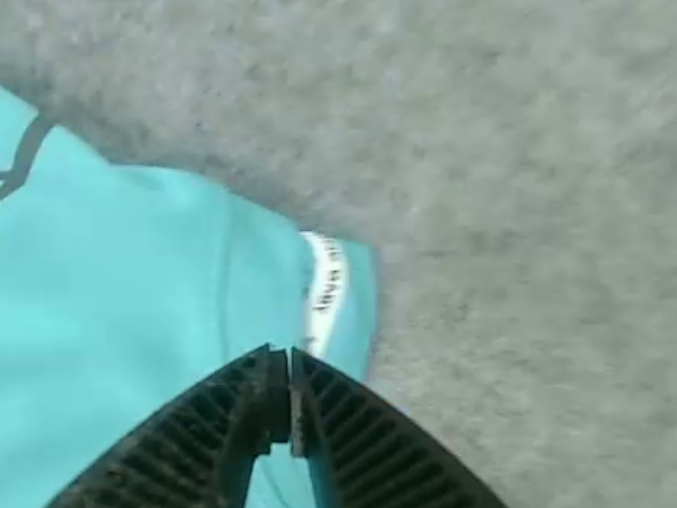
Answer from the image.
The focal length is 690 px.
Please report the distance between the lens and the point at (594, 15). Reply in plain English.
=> From where the picture was taken, the point at (594, 15) is about 0.188 m away.
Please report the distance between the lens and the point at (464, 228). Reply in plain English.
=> From where the picture was taken, the point at (464, 228) is about 0.195 m away.
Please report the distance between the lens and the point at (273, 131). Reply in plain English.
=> From where the picture was taken, the point at (273, 131) is about 0.180 m away.
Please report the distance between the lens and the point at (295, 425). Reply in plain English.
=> From where the picture was taken, the point at (295, 425) is about 0.122 m away.
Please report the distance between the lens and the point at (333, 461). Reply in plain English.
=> From where the picture was taken, the point at (333, 461) is about 0.101 m away.
